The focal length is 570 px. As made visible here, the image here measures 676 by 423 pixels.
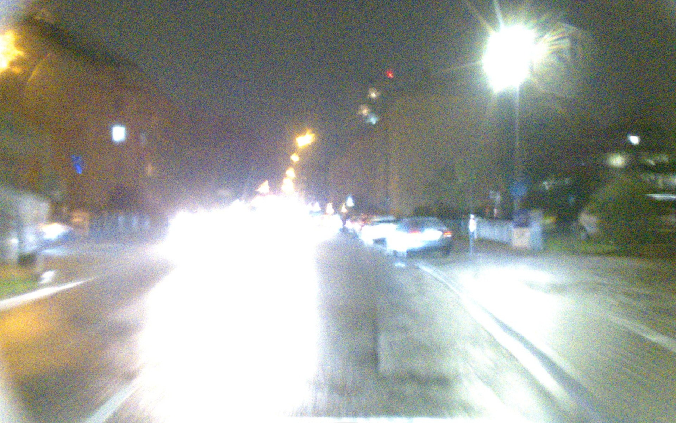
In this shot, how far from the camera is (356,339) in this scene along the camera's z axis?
7127 millimetres

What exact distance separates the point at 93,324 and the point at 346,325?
3.63m

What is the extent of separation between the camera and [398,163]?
68.4 meters

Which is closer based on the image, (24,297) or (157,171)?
(24,297)

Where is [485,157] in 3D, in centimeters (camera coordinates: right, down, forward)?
(1715, -584, 6876)

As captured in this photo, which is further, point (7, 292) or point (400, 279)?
point (400, 279)

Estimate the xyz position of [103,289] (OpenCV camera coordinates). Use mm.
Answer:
(-4955, 1602, 11750)

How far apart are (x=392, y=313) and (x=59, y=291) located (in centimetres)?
687

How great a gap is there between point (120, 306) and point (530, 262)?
45.4 feet

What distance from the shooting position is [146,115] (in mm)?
63985

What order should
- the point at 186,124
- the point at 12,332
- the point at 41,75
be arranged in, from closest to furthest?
1. the point at 12,332
2. the point at 186,124
3. the point at 41,75

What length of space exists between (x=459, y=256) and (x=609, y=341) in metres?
14.4

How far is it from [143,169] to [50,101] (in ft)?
36.8

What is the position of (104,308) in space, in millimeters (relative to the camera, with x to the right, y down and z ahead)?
(-3880, 1557, 9205)

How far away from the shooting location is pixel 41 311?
361 inches

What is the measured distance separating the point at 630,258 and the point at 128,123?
172 feet

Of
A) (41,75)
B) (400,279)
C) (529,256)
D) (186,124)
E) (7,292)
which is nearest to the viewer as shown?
(7,292)

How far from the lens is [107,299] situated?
10.4 m

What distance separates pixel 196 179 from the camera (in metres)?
49.9

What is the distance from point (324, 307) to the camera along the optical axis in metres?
9.51

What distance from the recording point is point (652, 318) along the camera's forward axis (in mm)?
8524

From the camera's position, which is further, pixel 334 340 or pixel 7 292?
pixel 7 292

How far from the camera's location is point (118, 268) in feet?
53.0
